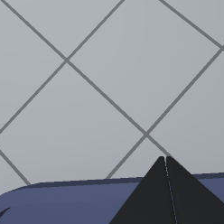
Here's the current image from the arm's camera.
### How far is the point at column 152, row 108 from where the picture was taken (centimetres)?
12.3

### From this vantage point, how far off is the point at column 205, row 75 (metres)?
0.118

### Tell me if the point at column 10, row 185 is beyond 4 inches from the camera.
Yes.

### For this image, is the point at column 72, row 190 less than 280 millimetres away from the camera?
Yes.

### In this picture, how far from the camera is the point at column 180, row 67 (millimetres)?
121

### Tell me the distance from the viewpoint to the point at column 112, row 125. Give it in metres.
0.126

